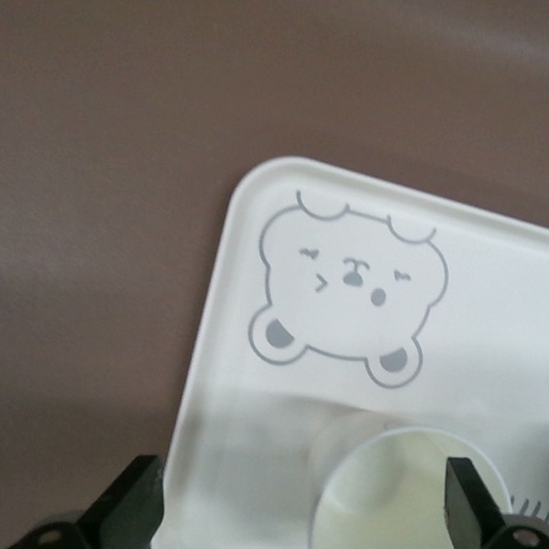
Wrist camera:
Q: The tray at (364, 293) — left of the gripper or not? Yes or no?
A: No.
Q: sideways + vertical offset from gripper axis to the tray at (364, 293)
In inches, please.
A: You'd move 1.0 inches to the right and 2.3 inches up.
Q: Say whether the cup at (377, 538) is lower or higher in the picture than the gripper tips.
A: In the picture, the cup at (377, 538) appears lower than the gripper tips.
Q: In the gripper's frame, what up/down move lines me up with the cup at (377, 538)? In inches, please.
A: The up/down offset of the cup at (377, 538) from the tool axis, in gripper coordinates, is 2.5 inches down.
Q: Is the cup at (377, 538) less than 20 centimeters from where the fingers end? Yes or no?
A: Yes.
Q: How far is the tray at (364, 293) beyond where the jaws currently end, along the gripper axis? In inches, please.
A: Around 3.7 inches to go.
